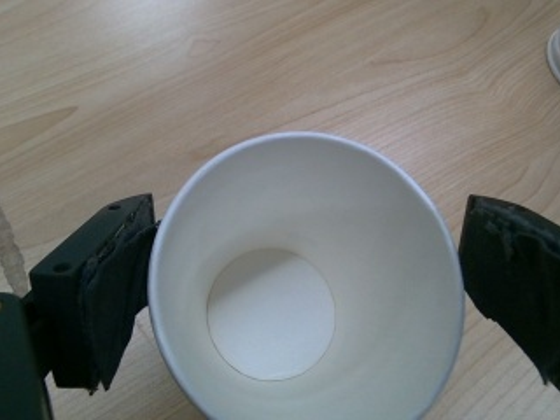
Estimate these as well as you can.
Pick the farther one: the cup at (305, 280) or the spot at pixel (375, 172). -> the cup at (305, 280)
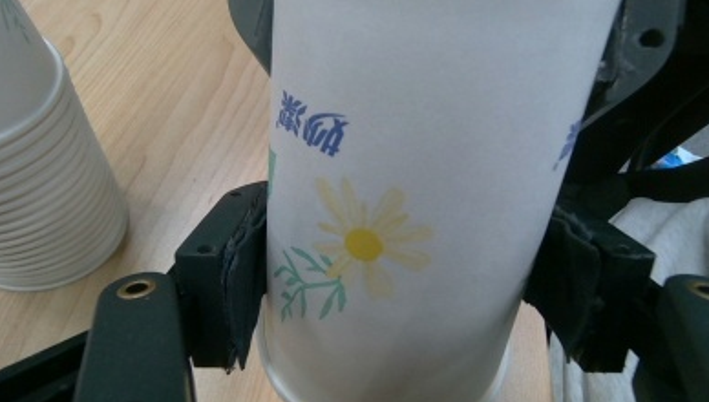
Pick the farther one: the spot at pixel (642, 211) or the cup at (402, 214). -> the spot at pixel (642, 211)
